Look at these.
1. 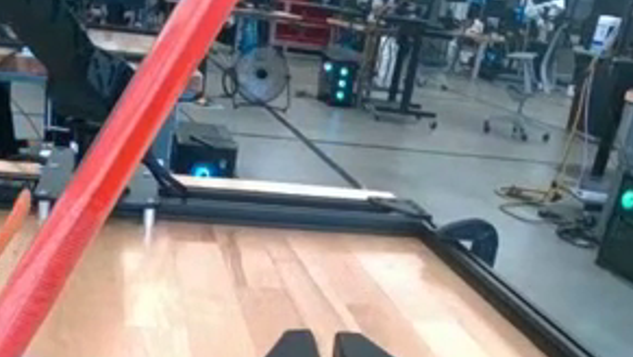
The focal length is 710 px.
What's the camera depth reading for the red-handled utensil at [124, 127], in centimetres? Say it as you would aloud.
Ten centimetres
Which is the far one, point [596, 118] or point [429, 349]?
Point [596, 118]
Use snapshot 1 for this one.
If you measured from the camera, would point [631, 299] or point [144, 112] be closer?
Point [144, 112]
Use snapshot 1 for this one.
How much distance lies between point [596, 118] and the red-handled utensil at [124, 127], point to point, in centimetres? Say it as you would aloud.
Four hundred twenty-eight centimetres
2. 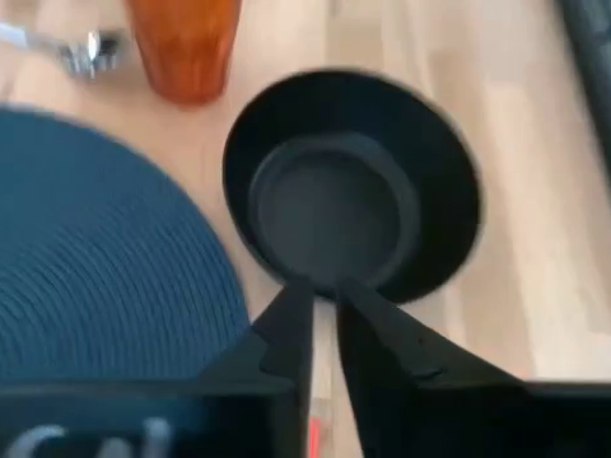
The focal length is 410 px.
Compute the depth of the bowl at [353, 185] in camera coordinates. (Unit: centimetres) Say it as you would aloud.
Thirty-three centimetres
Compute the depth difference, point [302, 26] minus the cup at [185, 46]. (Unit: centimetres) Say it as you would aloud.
Fifteen centimetres
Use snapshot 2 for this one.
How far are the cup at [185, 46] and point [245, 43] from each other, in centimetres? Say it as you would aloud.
Fourteen centimetres
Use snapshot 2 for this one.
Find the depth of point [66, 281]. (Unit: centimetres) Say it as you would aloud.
Twenty-five centimetres
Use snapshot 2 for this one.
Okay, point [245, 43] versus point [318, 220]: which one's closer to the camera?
Point [318, 220]
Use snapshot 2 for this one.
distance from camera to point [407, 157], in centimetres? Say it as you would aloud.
Thirty-four centimetres
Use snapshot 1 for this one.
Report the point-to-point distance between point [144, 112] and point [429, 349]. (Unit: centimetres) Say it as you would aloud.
Fifty centimetres
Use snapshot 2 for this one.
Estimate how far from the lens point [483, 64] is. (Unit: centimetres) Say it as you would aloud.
Forty-seven centimetres
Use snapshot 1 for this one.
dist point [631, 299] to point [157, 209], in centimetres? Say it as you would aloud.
Two hundred ninety centimetres
